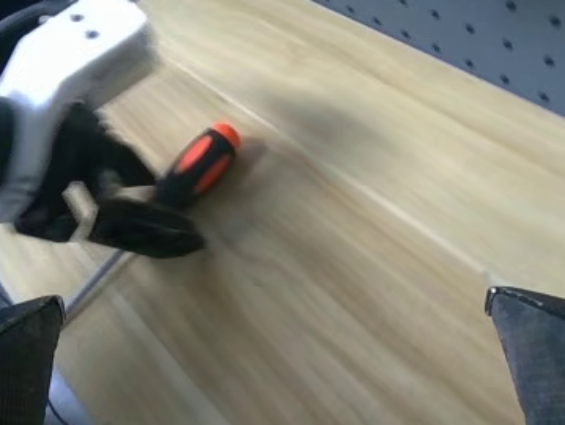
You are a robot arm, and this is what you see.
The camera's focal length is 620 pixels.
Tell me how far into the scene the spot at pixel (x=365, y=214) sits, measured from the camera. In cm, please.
34 cm

